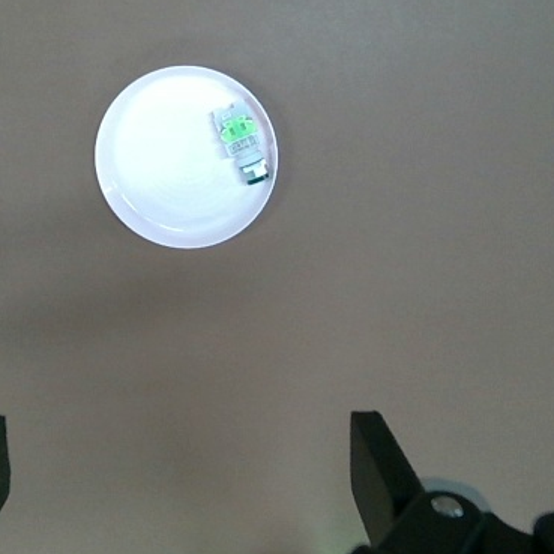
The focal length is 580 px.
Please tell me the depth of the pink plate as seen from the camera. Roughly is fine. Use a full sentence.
The pink plate is at a depth of 0.60 m.
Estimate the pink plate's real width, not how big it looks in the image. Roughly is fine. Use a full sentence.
The pink plate measures 0.19 m across.
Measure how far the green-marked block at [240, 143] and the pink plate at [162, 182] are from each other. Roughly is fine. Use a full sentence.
The distance of the green-marked block from the pink plate is about 0.09 m.
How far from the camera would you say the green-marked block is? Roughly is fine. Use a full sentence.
Looking through the camera, the green-marked block is about 0.57 m away.
